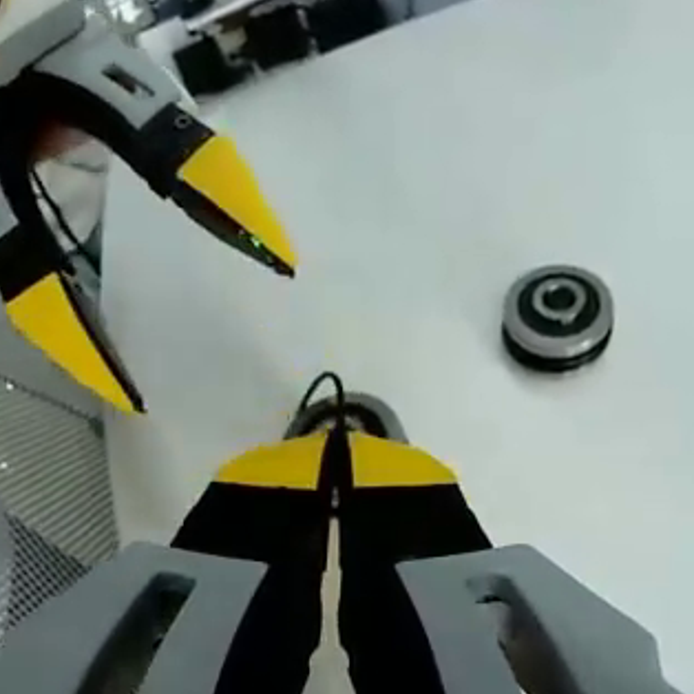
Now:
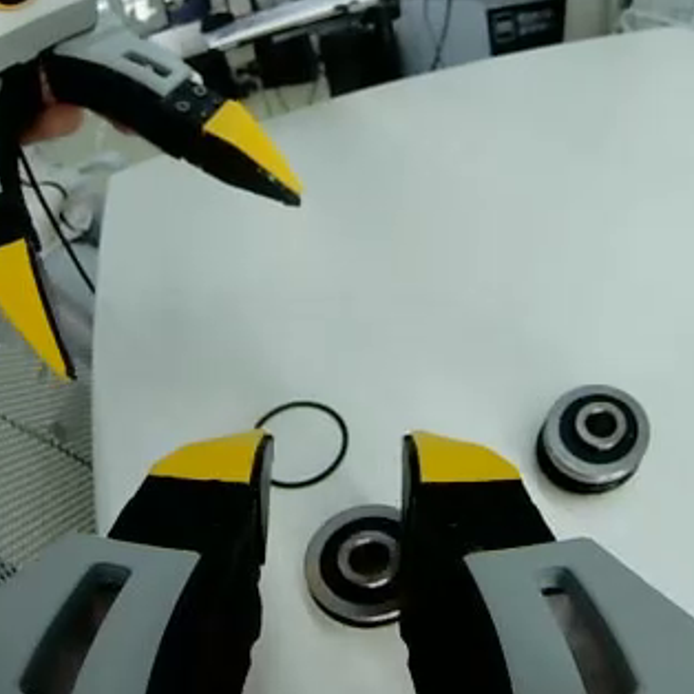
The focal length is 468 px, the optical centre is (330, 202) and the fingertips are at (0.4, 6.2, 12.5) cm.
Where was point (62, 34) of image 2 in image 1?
[41, 47]
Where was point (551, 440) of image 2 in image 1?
[509, 317]
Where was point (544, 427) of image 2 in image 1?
[506, 308]
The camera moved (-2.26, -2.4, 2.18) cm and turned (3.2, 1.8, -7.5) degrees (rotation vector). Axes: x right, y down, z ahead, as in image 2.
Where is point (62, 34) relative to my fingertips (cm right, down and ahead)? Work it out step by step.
In image 1: (41, 47)
Lens distortion: too large to triangulate
Depth by eye ≈ 17.0 cm
Right of the camera ≈ -11.6 cm
Down from the camera ≈ -7.3 cm
From the fingertips = (right, down, depth) − fingertips = (-11.6, -7.3, 17.0) − (0.4, 6.2, 12.5) = (-12.0, -13.5, 4.5) cm
Would the fingertips close on that exact spot? no
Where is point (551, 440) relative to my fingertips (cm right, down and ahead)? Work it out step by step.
In image 1: (509, 317)
Lens distortion: too large to triangulate
Depth by eye ≈ 13.5 cm
Right of the camera ≈ 7.7 cm
Down from the camera ≈ 8.3 cm
From the fingertips = (right, down, depth) − fingertips = (7.7, 8.3, 13.5) − (0.4, 6.2, 12.5) = (7.3, 2.1, 1.0) cm
Would the fingertips close on that exact spot? no
